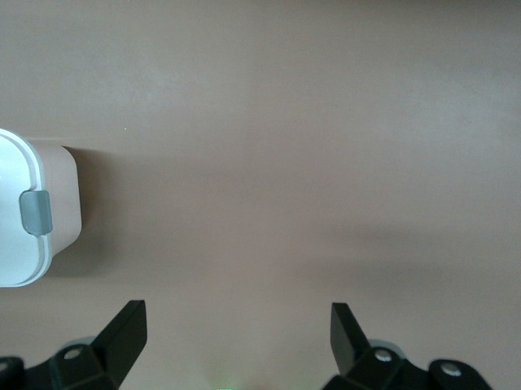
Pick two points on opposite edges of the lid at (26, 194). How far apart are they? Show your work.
Actual size ≈ 21.2 cm
Edges: (26, 141), (26, 284)
Size in pixels = 284 - 141 = 143 px
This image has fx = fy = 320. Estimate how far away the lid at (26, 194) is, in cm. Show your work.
Distance = focal length × actual size / size in pixels = 320 × 21.2 / 143 = 47.4 cm
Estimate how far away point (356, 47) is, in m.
0.549
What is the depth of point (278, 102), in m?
0.566
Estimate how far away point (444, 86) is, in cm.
55.9
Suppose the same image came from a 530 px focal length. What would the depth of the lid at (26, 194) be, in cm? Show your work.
Distance = focal length × actual size / size in pixels = 530 × 21.2 / 143 = 78.6 cm
